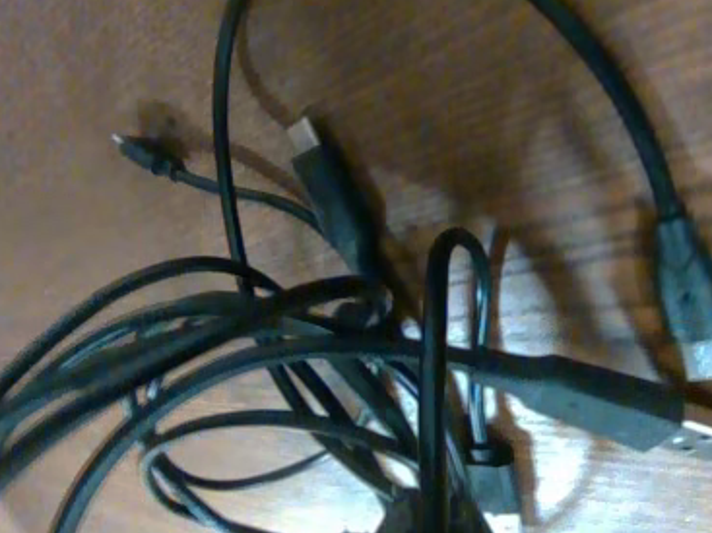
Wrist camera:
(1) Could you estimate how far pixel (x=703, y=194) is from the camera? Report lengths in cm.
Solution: About 9.4 cm.
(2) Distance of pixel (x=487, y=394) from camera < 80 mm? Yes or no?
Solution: No.
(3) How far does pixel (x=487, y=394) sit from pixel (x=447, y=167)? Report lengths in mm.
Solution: About 56 mm.
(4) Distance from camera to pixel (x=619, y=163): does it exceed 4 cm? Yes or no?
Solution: Yes.
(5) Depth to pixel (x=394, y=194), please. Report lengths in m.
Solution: About 0.140 m.
